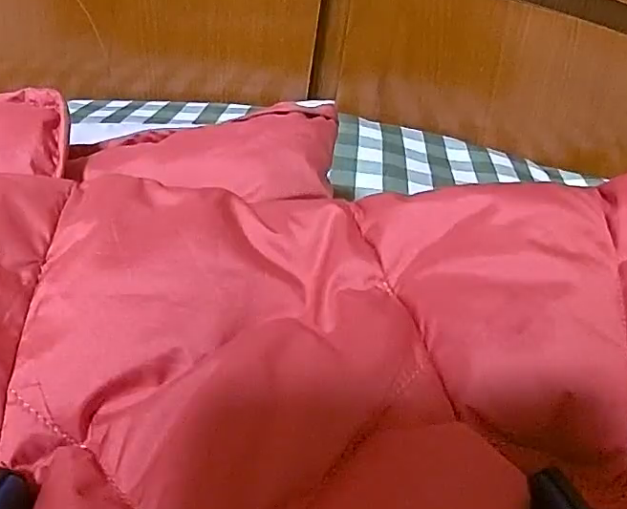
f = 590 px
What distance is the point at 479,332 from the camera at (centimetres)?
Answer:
13.3
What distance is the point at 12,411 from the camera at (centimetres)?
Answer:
11.2
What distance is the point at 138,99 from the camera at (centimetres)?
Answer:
41.3
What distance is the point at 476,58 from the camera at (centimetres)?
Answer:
37.2
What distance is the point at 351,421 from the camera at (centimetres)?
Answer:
11.5
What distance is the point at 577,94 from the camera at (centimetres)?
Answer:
37.5
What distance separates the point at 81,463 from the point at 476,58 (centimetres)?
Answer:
35.6
